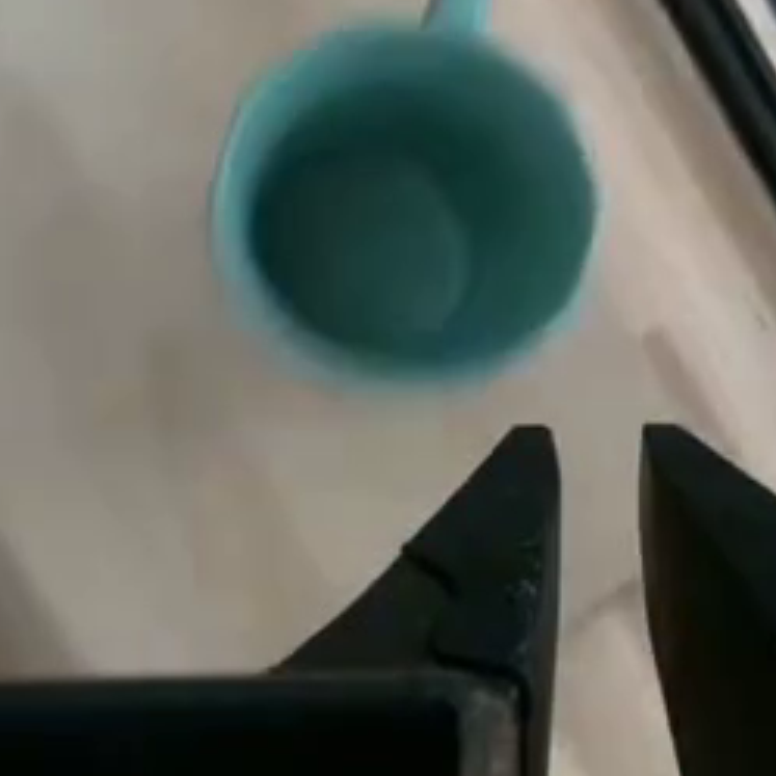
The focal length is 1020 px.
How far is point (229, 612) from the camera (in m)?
0.30
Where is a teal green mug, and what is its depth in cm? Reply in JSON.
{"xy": [406, 188], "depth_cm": 32.9}
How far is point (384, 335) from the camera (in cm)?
32.2
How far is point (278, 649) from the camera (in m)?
0.30
